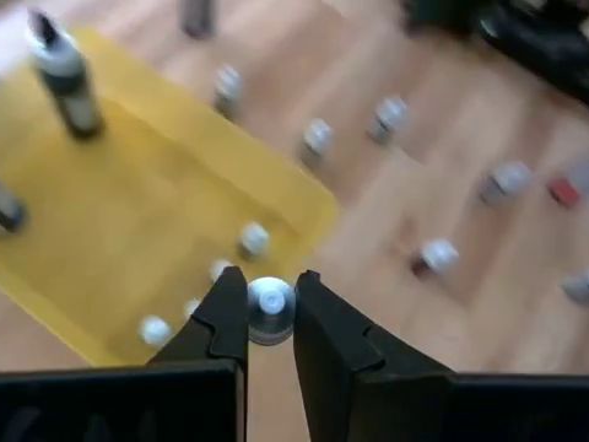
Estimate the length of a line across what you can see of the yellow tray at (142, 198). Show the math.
Actual size ≈ 23.2 cm
Endpoints: (24, 307), (193, 99)
Apparent size = sqrt((193 - 24)^2 + (307 - 99)^2) = 268 px
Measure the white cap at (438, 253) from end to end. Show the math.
Actual size ≈ 2.5 cm
Endpoints: (428, 243), (450, 266)
Apparent size = sqrt((450 - 428)^2 + (266 - 243)^2) = 32 px
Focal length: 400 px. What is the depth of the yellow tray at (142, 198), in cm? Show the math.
Depth = focal length * actual size / apparent size = 400 * 23.2 / 268 = 34.6 cm
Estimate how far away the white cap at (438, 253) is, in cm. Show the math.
Depth = focal length * actual size / apparent size = 400 * 2.5 / 32 = 31.2 cm
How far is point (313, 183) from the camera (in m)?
0.366
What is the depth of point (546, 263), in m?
0.369
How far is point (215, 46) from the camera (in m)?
0.409
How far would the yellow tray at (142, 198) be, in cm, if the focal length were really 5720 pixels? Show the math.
Depth = focal length * actual size / apparent size = 5720 * 23.2 / 268 = 495.2 cm
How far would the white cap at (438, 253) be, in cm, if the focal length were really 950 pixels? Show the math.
Depth = focal length * actual size / apparent size = 950 * 2.5 / 32 = 74.2 cm
